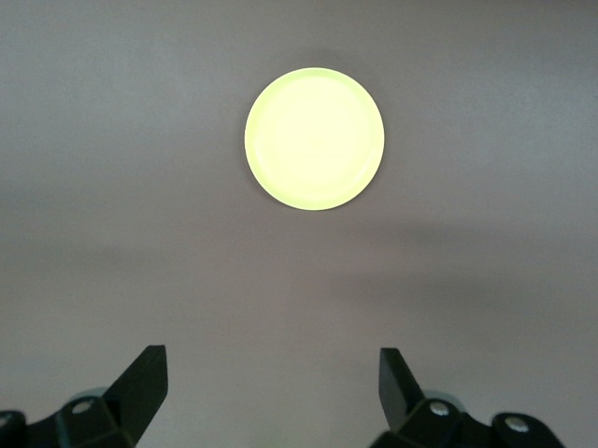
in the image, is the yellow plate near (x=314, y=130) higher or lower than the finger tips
Higher.

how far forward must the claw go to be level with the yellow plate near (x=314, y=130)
0.347 metres.

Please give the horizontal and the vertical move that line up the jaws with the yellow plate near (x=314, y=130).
0.032 metres right / 0.150 metres up.

